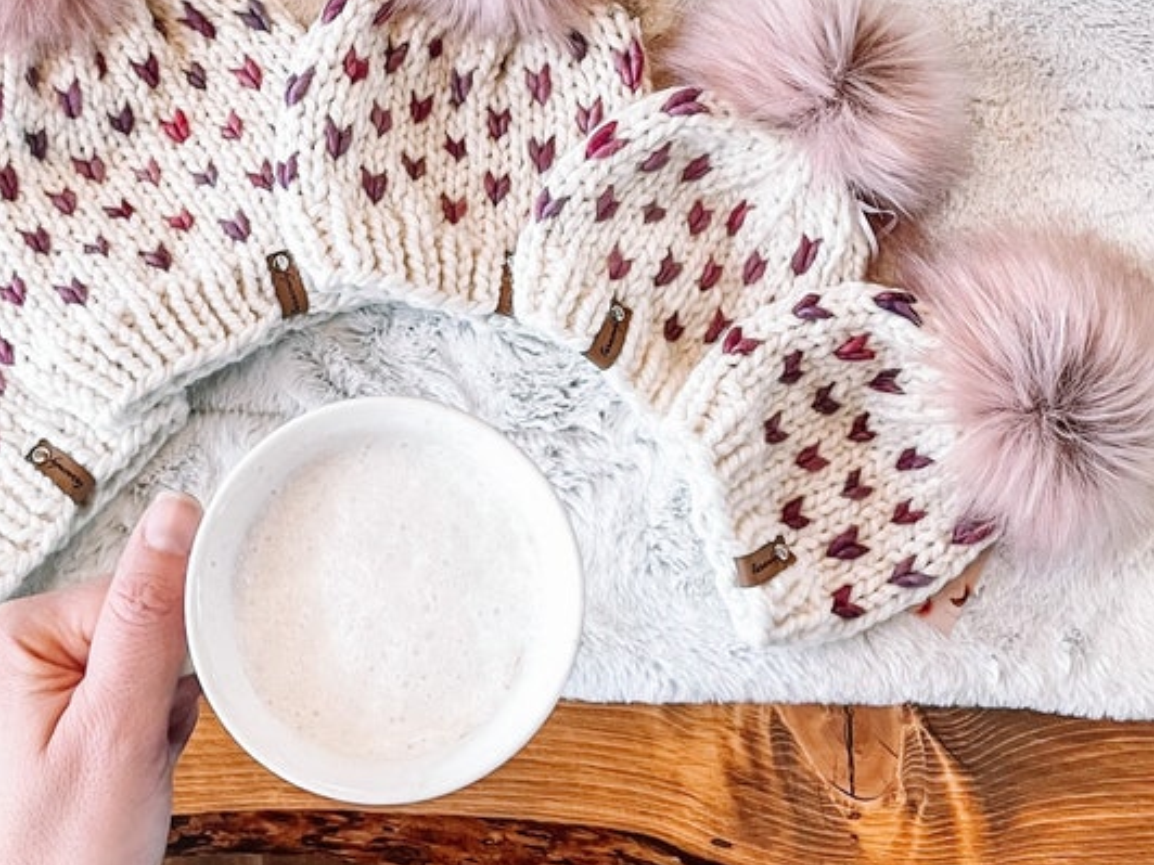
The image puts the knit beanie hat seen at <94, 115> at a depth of 958 mm.
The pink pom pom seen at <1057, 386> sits 889 mm from the camera.
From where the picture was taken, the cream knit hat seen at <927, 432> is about 921 mm away.
